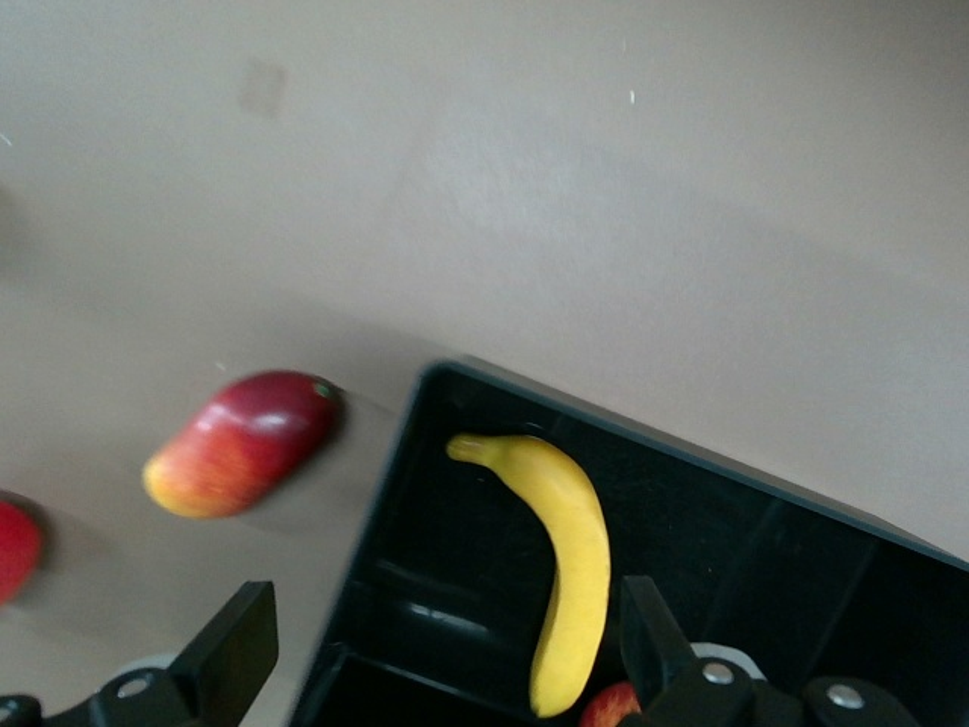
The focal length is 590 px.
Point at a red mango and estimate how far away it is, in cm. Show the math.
Pixel: (244, 439)
Edge pixels: (171, 512), (314, 377)
Size in pixels = √((314 − 171)² + (512 − 377)²) = 197 px
Actual size ≈ 11.5 cm
Depth = focal length × actual size ÷ size in pixels = 590 × 11.5 ÷ 197 = 34.4 cm
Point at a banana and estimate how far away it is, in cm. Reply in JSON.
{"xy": [571, 565], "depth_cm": 34.7}
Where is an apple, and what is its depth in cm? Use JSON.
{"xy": [613, 706], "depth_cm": 36.3}
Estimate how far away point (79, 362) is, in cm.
36.9
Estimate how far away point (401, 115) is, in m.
0.345
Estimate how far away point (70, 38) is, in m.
0.338
